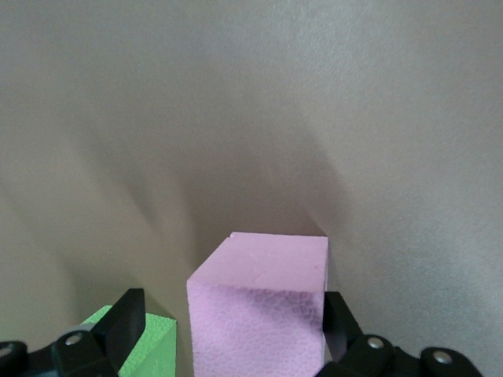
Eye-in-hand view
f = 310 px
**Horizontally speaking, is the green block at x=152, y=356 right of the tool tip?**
No.

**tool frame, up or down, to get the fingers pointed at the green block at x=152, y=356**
Down.

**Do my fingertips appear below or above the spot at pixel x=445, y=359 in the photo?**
Above.

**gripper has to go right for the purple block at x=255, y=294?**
Yes.

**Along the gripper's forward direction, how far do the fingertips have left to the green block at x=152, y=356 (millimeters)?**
~27 millimeters.

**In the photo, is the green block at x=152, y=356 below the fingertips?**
Yes.

